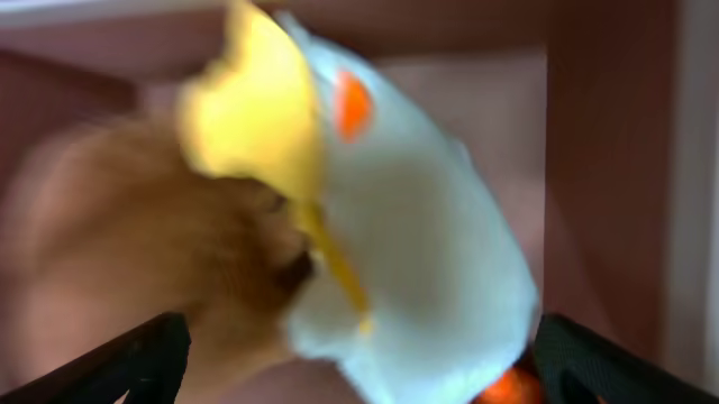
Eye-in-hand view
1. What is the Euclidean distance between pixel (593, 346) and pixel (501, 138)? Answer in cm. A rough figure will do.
10
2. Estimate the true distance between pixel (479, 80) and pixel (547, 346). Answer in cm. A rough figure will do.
11
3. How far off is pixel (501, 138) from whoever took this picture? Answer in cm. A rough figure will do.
15
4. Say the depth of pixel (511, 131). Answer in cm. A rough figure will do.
15
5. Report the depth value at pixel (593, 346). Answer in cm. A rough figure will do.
7
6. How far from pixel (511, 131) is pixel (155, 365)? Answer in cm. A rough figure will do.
15
